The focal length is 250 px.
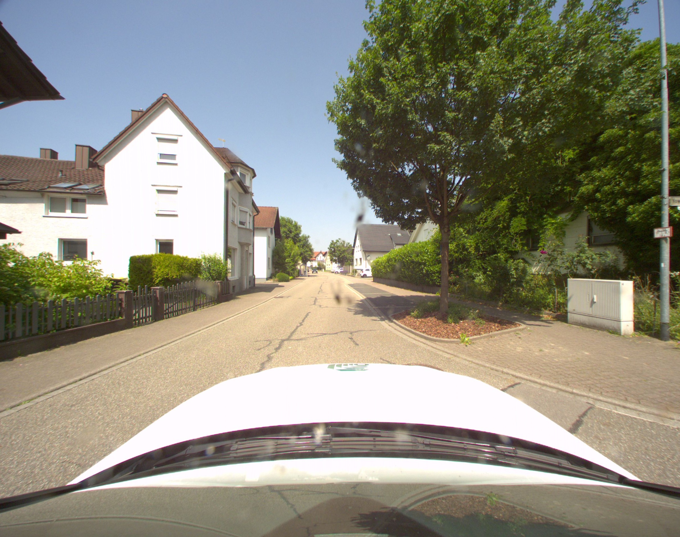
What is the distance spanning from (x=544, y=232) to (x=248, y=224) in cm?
1640

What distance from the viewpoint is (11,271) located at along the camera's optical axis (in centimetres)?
485

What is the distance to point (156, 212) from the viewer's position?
12.6 metres

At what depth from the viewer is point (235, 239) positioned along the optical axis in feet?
50.8

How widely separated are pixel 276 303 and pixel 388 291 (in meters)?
7.65

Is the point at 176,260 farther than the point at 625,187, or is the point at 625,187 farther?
the point at 176,260

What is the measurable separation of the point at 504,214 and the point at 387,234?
36.0 metres

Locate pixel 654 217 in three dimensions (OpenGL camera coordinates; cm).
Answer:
(743, 117, -611)

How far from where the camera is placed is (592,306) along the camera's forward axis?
6.04 m

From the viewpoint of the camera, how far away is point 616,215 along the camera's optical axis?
739cm

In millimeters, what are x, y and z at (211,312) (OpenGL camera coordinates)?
(-4797, -1631, -9158)

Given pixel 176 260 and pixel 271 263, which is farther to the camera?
pixel 271 263

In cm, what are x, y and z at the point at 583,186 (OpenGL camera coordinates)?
(777, 260, -828)

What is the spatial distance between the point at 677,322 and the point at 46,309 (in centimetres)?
1298

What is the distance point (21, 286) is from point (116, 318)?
1.80 metres

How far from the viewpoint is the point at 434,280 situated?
1429 centimetres

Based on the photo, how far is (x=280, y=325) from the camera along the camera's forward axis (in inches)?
283

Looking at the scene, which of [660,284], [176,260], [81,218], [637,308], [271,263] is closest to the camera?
[637,308]

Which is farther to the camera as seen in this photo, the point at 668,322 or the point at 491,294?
the point at 491,294

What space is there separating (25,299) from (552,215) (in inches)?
627

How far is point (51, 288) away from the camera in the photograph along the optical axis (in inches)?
221

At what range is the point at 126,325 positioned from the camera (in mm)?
6440

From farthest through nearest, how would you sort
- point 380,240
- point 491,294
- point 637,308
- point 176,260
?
point 380,240 → point 176,260 → point 491,294 → point 637,308
